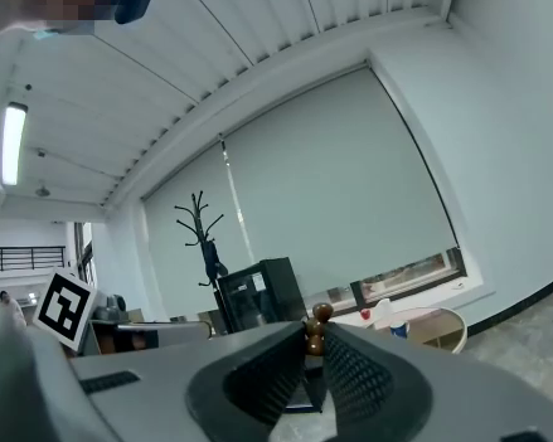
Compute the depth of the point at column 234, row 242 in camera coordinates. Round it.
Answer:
It's 195 cm away.
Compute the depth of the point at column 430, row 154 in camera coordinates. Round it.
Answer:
It's 111 cm away.
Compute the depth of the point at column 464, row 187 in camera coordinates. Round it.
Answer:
It's 90 cm away.
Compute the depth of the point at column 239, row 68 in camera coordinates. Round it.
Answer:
It's 172 cm away.
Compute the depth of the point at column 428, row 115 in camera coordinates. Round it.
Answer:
It's 104 cm away.
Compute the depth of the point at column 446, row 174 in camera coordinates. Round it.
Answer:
It's 98 cm away.
